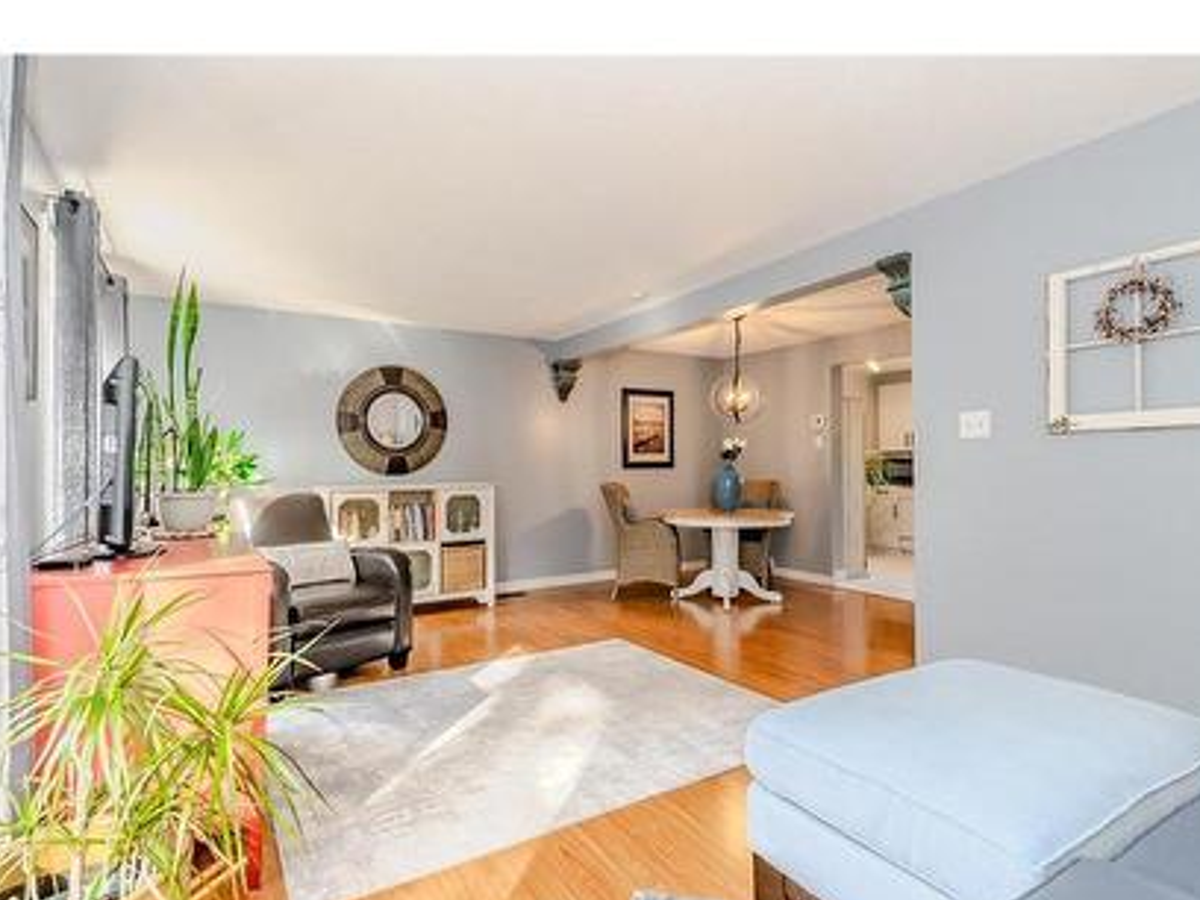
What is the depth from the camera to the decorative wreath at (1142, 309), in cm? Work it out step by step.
Opposite edges: (1096, 307), (1182, 306)
Actual size across the view ≈ 28.6 cm
Size in the image = √((1182 - 1096)² + (307 - 306)²) = 86 px
Focal length ≈ 680 px
Depth = focal length · actual size / size in the image = 680 · 28.6 / 86 = 226.1 cm
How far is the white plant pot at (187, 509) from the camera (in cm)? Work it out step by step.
Opposite edges: (157, 508), (217, 508)
Actual size across the view ≈ 22.0 cm
Size in the image = 217 - 157 = 60 px
Depth = focal length · actual size / size in the image = 680 · 22.0 / 60 = 249.3 cm
